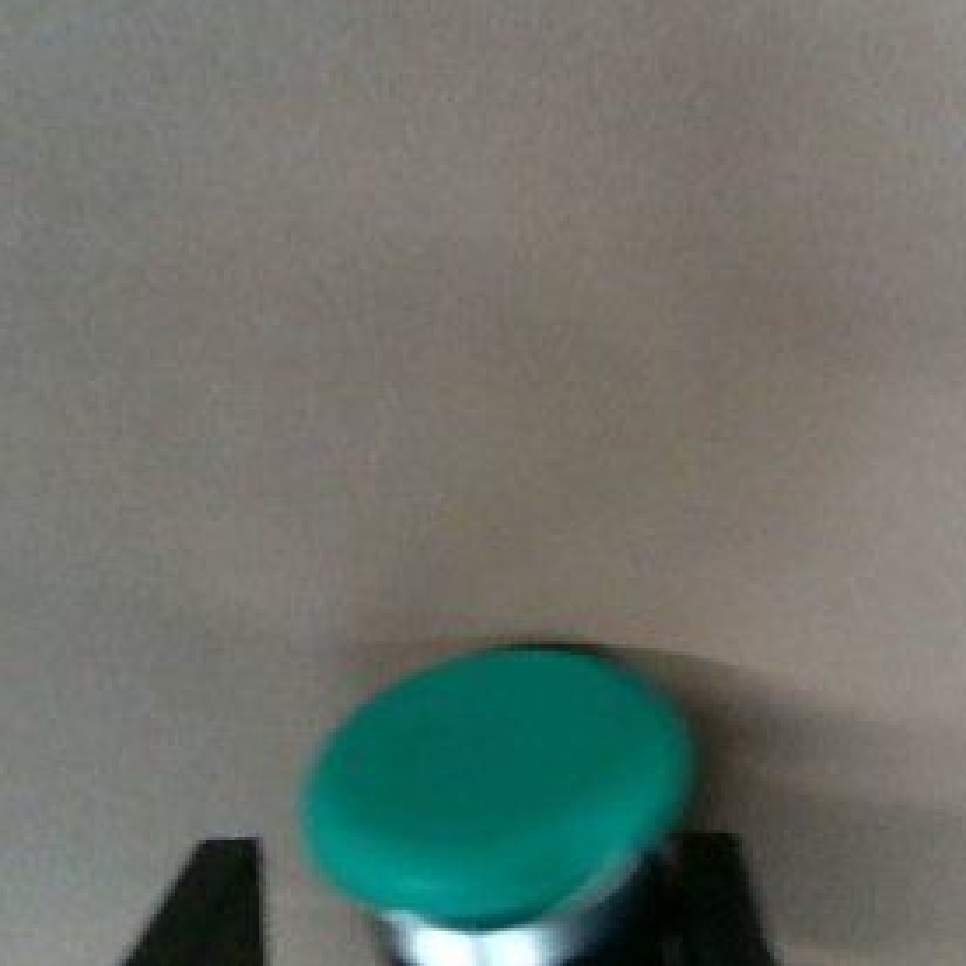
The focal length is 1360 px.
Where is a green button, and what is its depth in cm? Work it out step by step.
Pixel: (498, 775)
Endpoints: (324, 870), (662, 701)
Size in the image = √((662 − 324)² + (870 − 701)²) = 378 px
True size ≈ 3.8 cm
Depth = focal length × true size / size in the image = 1360 × 3.8 / 378 = 13.7 cm
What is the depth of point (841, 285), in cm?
13.2
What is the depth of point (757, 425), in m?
0.139
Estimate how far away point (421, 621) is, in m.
0.154
